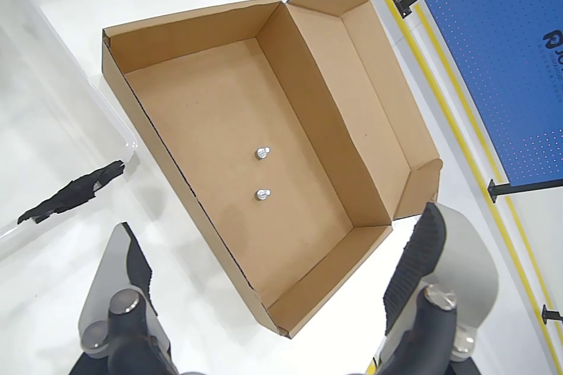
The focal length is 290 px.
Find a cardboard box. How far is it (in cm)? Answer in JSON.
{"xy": [306, 78], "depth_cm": 37.4}
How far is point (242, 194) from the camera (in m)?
0.350
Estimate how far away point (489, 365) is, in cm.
180.3
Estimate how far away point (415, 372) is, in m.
0.061
